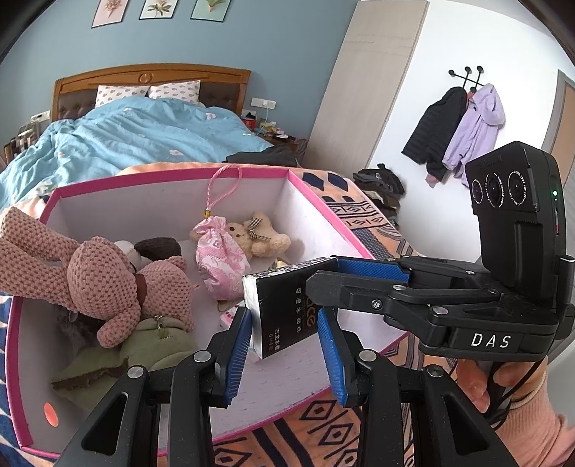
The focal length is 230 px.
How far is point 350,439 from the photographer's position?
15.0 cm

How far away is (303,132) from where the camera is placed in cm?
233.7

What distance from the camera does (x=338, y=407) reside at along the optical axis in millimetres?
177

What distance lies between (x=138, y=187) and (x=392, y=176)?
5.319ft

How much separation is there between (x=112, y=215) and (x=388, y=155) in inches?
73.32

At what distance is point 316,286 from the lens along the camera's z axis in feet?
0.392

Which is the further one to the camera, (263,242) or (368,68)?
(368,68)

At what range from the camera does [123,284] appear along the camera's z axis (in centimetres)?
13.3

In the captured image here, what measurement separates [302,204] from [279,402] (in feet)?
0.726

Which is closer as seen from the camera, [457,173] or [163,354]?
[163,354]

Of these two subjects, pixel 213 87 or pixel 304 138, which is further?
pixel 304 138

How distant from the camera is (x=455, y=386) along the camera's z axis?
0.049 metres

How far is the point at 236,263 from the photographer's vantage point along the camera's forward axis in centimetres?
23.8

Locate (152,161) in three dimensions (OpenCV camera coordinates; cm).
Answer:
(-44.7, -25.1, 65.1)

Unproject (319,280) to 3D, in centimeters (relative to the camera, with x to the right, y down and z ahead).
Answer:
(1.7, 2.5, 11.9)

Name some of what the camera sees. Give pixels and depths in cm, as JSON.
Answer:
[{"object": "pink-rimmed box", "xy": [173, 176], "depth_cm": 22.4}, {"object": "green cloth toy", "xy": [136, 350], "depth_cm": 11.8}, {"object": "knitted pink rabbit", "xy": [98, 279], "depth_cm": 11.2}]

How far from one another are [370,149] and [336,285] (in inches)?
76.54

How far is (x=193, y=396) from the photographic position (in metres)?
0.053
